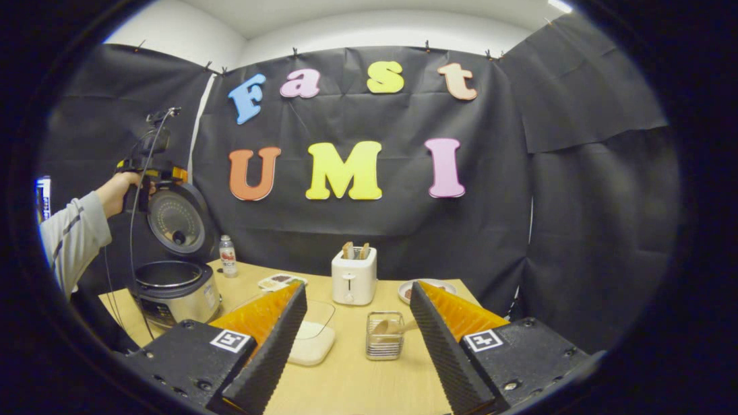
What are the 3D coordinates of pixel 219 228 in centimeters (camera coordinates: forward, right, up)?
(99.7, -83.2, -14.3)

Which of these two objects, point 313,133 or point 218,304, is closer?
point 218,304

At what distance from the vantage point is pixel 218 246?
0.928 metres

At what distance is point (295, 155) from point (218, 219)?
2.006 ft

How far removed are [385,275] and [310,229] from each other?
16.81 inches

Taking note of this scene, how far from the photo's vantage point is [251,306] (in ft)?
0.329

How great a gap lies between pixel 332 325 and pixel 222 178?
3.429 ft

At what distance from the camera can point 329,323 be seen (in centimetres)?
51.1

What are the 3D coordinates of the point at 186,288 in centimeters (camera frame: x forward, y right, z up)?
(32.0, -40.5, -21.4)

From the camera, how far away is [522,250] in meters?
0.872

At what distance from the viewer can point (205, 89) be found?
993mm

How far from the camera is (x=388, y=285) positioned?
2.611 feet

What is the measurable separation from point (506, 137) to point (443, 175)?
17.35 inches

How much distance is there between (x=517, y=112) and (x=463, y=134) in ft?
1.407

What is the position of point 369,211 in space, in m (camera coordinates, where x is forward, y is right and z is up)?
(0.966, 0.003, -0.022)

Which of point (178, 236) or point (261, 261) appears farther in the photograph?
point (261, 261)

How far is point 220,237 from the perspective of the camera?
3.263 feet

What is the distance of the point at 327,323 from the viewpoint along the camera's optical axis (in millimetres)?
507

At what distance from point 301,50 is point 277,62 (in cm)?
20.6

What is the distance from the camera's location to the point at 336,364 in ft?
1.088

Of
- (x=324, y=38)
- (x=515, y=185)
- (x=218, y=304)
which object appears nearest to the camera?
(x=218, y=304)

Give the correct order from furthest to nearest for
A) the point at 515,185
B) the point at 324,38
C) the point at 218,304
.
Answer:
the point at 324,38, the point at 515,185, the point at 218,304

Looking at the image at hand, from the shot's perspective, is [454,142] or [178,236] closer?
[178,236]
